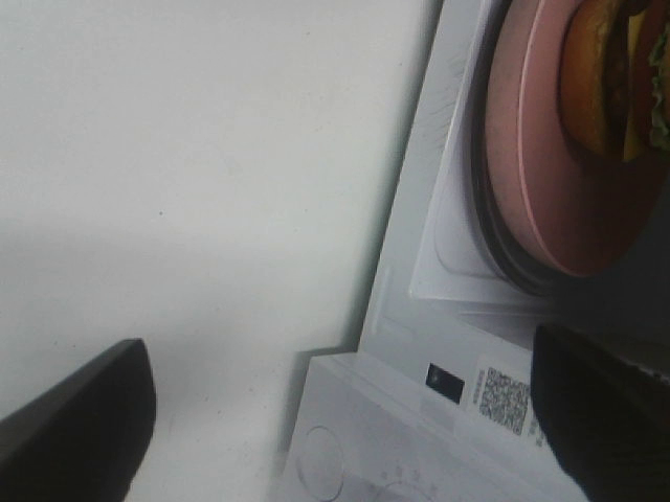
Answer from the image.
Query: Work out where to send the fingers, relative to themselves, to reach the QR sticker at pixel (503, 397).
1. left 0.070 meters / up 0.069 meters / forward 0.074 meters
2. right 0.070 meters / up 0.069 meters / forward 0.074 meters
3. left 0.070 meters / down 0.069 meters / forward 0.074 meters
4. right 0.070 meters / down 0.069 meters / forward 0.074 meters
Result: 4.
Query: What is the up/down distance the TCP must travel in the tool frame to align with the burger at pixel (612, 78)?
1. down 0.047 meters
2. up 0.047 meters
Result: 2.
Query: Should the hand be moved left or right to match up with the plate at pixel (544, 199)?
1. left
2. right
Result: 2.
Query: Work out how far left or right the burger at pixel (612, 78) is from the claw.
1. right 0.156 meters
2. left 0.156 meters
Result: 1.
